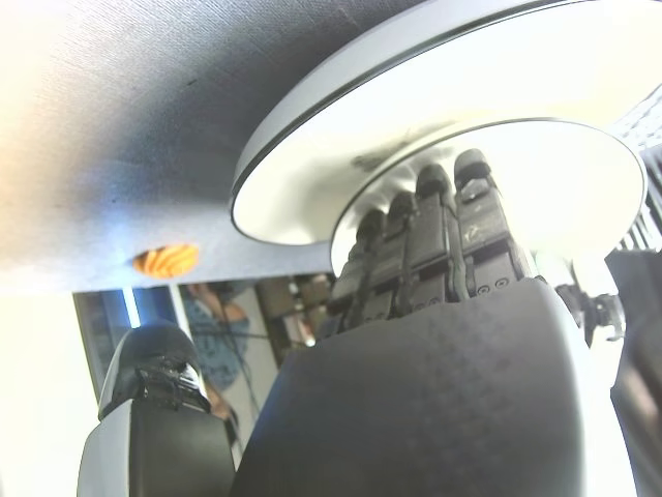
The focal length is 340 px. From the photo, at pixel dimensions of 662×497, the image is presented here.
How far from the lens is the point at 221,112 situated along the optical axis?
0.399 feet

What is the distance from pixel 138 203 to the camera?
16.3cm

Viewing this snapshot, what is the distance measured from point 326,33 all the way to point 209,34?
0.034m

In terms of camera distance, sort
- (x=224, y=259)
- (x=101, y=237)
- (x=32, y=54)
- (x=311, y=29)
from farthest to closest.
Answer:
(x=224, y=259) → (x=101, y=237) → (x=311, y=29) → (x=32, y=54)

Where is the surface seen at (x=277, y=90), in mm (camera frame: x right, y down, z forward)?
(-27, -61, 120)

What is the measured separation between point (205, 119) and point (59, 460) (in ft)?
1.514

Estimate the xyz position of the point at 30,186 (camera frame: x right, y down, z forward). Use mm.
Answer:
(-118, -28, 121)

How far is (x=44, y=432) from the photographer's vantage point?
37.4 centimetres

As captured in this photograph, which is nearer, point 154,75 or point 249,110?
point 154,75

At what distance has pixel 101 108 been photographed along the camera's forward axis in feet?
0.327

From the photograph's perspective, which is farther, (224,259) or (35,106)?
(224,259)

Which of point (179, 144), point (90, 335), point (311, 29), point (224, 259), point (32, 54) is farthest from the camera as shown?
point (90, 335)

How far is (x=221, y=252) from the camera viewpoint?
0.967 feet

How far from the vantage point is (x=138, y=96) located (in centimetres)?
10.1

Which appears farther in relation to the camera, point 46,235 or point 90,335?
point 90,335

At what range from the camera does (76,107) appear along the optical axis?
0.095m

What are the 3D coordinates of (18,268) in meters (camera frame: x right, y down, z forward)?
(-0.182, 0.003, 0.180)

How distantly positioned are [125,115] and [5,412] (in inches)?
17.82

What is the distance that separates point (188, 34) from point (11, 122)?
0.056m

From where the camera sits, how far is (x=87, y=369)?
0.432m

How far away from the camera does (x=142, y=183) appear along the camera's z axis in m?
0.148

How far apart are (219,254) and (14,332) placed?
314 mm

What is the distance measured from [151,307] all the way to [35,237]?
16.76 inches
